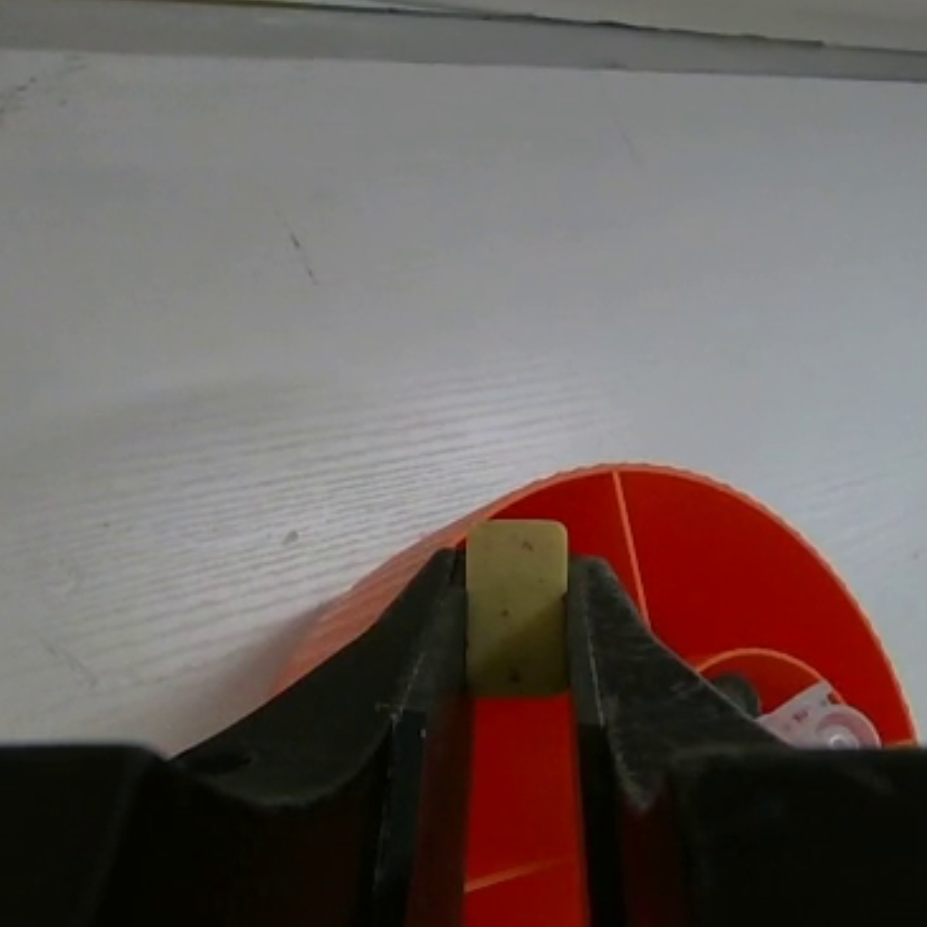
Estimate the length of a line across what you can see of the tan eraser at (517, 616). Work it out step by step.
Real span ≈ 2.2 cm
Edge pixels: (517, 520), (517, 695)
Apparent span = 695 − 520 = 175 px
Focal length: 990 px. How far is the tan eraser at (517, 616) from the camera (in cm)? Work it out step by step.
Depth = focal length × real span / apparent span = 990 × 2.2 / 175 = 12.4 cm
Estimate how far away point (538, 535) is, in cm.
12.6
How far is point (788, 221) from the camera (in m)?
0.42
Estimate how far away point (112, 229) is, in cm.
26.7
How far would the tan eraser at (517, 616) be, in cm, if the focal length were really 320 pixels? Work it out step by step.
Depth = focal length × real span / apparent span = 320 × 2.2 / 175 = 4.0 cm
